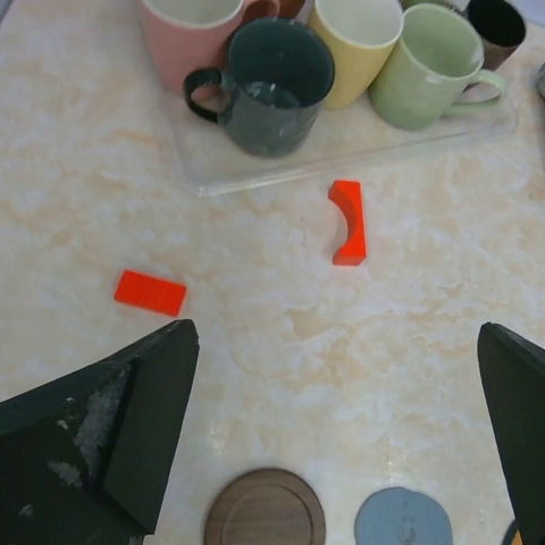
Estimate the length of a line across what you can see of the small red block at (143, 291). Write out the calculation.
Real span ≈ 5.1 cm
Opposite edges: (118, 284), (182, 302)
Span in the image = √((182 − 118)² + (302 − 284)²) = 66 px
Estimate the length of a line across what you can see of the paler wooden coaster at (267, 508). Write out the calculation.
Real span ≈ 8.2 cm
Opposite edges: (211, 506), (320, 506)
Span in the image = 320 − 211 = 109 px
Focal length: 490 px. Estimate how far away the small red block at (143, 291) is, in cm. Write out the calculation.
Distance from the camera = focal length × real span ÷ span in the image = 490 × 5.1 ÷ 66 = 37.9 cm
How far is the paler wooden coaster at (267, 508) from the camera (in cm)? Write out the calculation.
Distance from the camera = focal length × real span ÷ span in the image = 490 × 8.2 ÷ 109 = 36.9 cm
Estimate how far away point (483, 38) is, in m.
0.47
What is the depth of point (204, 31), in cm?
37.0
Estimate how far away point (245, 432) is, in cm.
38.4
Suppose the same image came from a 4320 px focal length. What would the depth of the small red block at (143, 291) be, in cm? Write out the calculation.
Distance from the camera = focal length × real span ÷ span in the image = 4320 × 5.1 ÷ 66 = 333.8 cm
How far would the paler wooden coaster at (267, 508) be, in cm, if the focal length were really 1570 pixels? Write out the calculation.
Distance from the camera = focal length × real span ÷ span in the image = 1570 × 8.2 ÷ 109 = 118.1 cm
